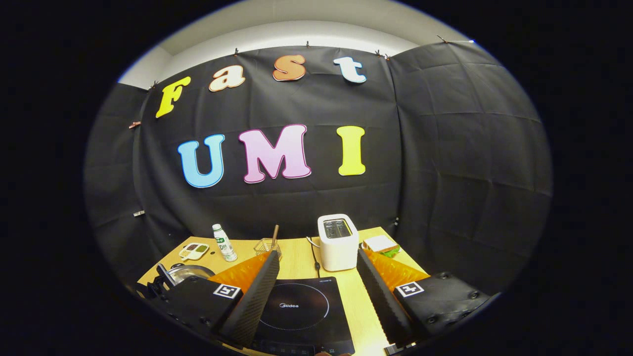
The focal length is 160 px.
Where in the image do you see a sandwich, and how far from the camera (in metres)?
(381, 244), 0.526 metres

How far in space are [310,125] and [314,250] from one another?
2.395 feet

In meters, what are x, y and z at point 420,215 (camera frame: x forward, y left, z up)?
(0.842, -0.662, -0.242)

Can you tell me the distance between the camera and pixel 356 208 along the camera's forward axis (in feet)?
3.104

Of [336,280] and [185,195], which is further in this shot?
[185,195]

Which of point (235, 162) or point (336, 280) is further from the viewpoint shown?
point (235, 162)

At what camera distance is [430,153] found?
0.765 meters

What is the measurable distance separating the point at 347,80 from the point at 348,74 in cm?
7.9

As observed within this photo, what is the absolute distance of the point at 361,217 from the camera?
0.959 metres

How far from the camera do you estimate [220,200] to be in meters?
0.798

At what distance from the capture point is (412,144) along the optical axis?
0.878 m

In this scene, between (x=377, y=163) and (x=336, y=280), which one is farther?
(x=377, y=163)

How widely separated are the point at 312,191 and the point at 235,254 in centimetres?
55.3

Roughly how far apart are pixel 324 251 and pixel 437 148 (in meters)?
0.869

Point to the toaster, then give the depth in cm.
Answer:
(337, 242), 44.5 cm

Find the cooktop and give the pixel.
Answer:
[301,311]

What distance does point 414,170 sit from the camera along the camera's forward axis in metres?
0.891

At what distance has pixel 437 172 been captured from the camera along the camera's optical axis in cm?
73.1

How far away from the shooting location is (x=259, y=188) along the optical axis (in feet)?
2.730

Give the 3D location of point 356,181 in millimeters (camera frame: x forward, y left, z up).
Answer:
(926, -235, 2)
